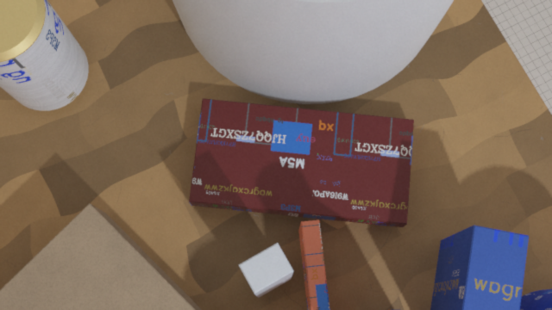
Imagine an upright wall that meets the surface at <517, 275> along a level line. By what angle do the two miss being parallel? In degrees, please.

89

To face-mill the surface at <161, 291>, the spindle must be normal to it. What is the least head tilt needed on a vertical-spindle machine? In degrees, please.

0

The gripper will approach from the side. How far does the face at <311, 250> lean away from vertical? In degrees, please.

90

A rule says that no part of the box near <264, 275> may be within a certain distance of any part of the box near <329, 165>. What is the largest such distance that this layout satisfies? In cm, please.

3.1

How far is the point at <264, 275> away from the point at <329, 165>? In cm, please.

12.9

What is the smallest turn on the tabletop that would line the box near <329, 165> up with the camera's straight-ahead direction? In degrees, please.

84

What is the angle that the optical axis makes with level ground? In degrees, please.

78

